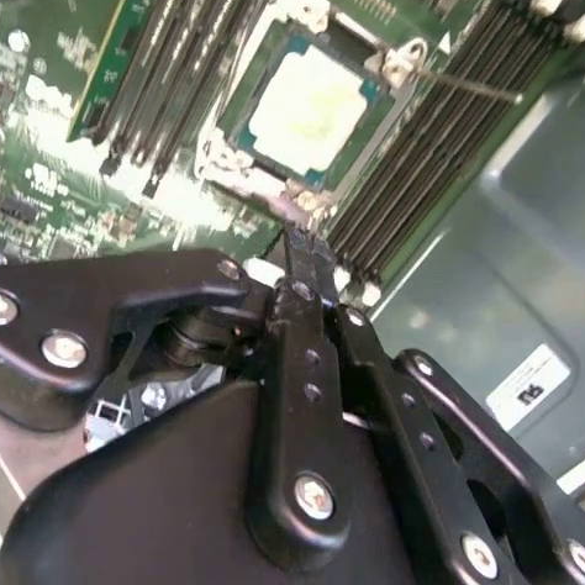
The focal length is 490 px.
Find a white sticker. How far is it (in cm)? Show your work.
Position in the image: (543, 372)
Edge pixels: (512, 372), (540, 402)
Span in pixels = √((540 - 512)² + (402 - 372)²) = 41 px
True span ≈ 1.5 cm
Depth = focal length · true span / span in pixels = 490 · 1.5 / 41 = 17.9 cm
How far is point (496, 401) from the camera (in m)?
0.179
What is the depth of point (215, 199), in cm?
24.4
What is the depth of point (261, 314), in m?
0.114
